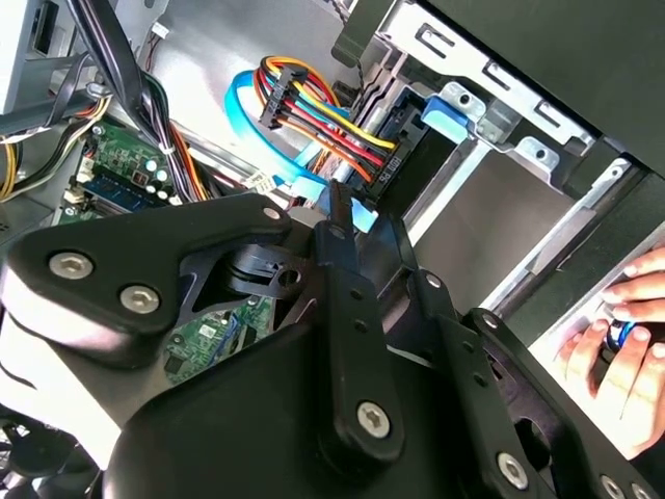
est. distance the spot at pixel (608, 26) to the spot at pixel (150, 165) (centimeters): 27.5
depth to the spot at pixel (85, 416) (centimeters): 6.2
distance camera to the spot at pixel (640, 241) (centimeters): 14.9
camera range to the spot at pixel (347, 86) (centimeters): 26.6
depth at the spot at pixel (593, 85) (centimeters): 12.6
